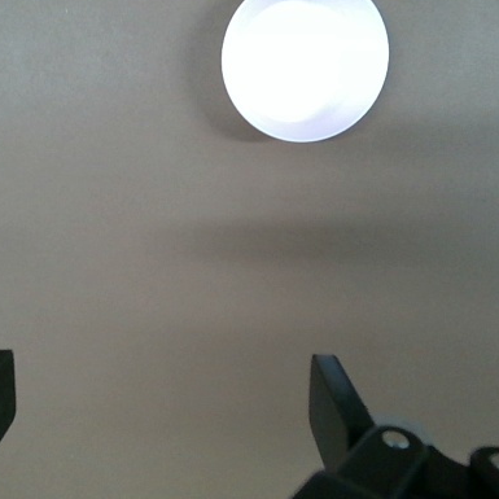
### How big a vertical shift, in the gripper's own frame, aims the gripper at the white bowl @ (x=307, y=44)? No need to be exact.
Up by 159 mm.

### Still short of the white bowl after the jaws advance 300 mm straight ahead?
Nope.

### The gripper needs to line up with the white bowl; what side-to-side move does that take? No need to be exact.
Right by 99 mm.

